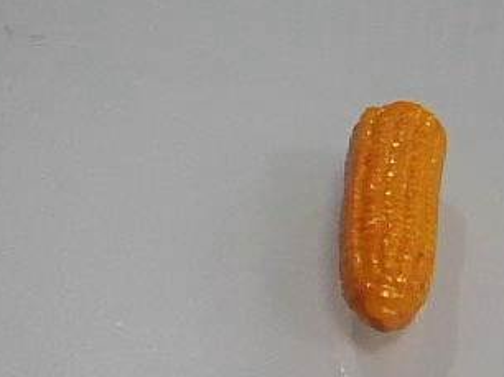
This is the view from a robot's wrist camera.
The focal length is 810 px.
Depth comparison between the white table at pixel (x=63, y=193) and the corn at pixel (x=391, y=213): which is farther? -> white table
In the actual world, the corn at pixel (x=391, y=213) is how far from the white table at pixel (x=63, y=193), in mm? -> 162
the corn at pixel (x=391, y=213), width
(Unit: mm) -> 40
